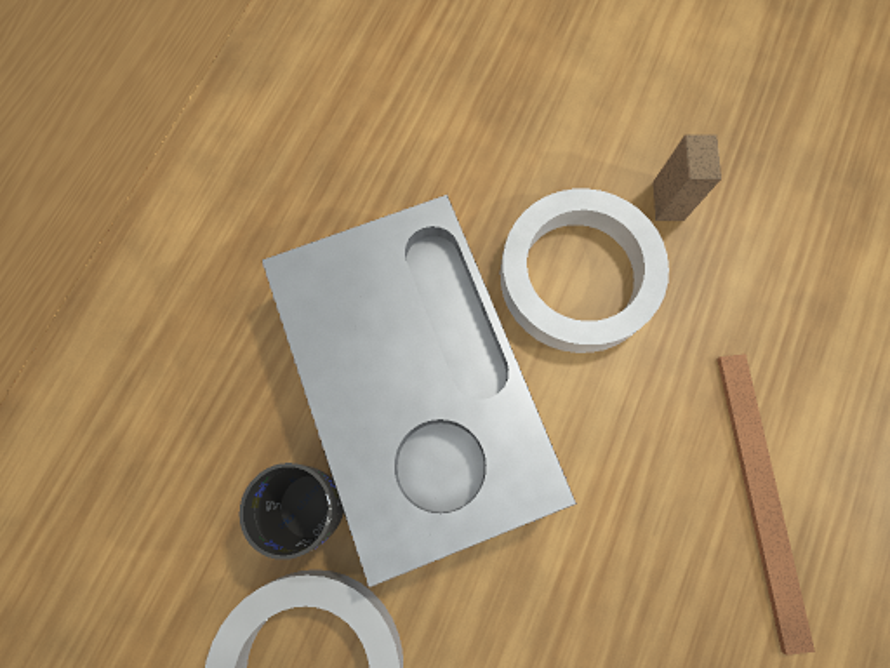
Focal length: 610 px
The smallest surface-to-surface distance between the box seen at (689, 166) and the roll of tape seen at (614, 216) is 16 mm.
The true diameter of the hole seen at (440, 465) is 50 mm.
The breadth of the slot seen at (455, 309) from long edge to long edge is 33 mm.
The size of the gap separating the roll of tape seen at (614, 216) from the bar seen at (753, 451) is 52 mm.
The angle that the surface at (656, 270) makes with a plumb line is 90 degrees.
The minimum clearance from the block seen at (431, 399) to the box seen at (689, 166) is 138 mm.
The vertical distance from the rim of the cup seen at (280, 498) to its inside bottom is 60 mm.
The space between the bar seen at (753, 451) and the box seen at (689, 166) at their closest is 98 mm.
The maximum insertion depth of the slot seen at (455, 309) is 14 mm.
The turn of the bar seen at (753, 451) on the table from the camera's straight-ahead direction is 4 degrees.
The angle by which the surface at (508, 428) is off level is 0 degrees.
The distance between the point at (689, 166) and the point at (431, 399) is 208 mm.
